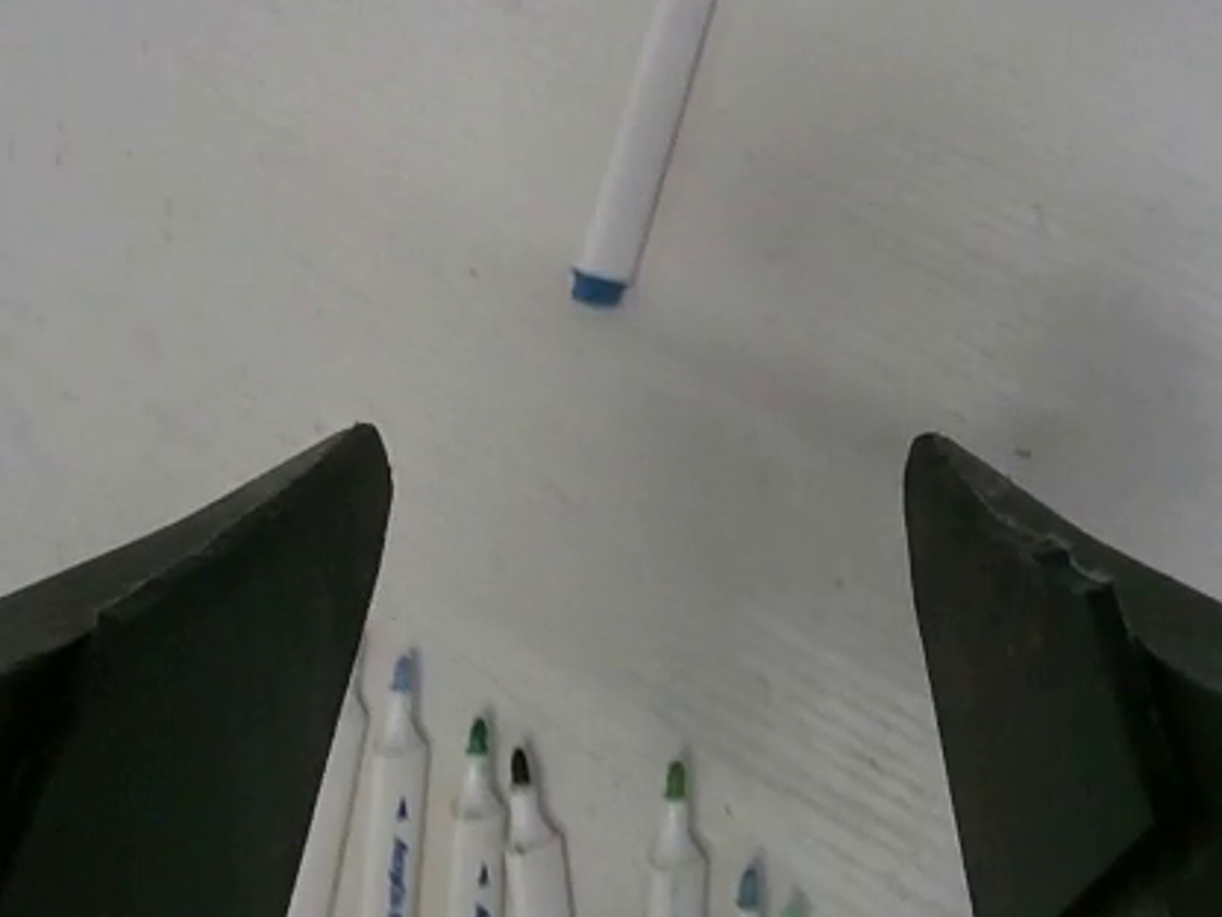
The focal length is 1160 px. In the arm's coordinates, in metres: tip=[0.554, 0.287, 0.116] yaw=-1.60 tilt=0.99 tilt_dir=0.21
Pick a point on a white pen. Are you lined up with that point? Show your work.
White pen: at (665, 51)
Going straight down, the gripper lands at: (813, 440)
Gap right in the picture ~ -0.030 m
Gap up in the picture ~ 0.082 m
Picture right, in the arm's axes = (cos(yaw), sin(yaw)) = (cos(-1.60), sin(-1.60)) = (-0.029, -1.000)
Picture up, in the arm's axes = (-sin(yaw), cos(yaw)) = (1.000, -0.029)
Move = gap right * picture right + gap up * picture up = -0.030 * (-0.029, -1.000) + 0.082 * (1.000, -0.029) = (0.083, 0.028) m
Target = tip + move = (0.554, 0.287) + (0.083, 0.028) = (0.637, 0.315) m
Distance to move = sqrt(0.083**2 + 0.028**2) = 0.088 m
Lined up (within 0.02 m)? 0.088 >= 0.02, so no
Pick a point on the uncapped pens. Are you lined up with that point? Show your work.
Uncapped pens: at (521, 871)
Going straight down, the gripper lands at: (813, 440)
Gap right in the picture ~ -0.062 m
Gap up in the picture ~ -0.094 m
Picture right, in the arm's axes = (cos(yaw), sin(yaw)) = (cos(-1.60), sin(-1.60)) = (-0.029, -1.000)
Picture up, in the arm's axes = (-sin(yaw), cos(yaw)) = (1.000, -0.029)
Move = gap right * picture right + gap up * picture up = -0.062 * (-0.029, -1.000) + (-0.094) * (1.000, -0.029) = (-0.092, 0.065) m
Target = tip + move = (0.554, 0.287) + (-0.092, 0.065) = (0.462, 0.352) m
Distance to move = sqrt((-0.092)**2 + 0.065**2) = 0.113 m
Lined up (within 0.02 m)? 0.113 >= 0.02, so no
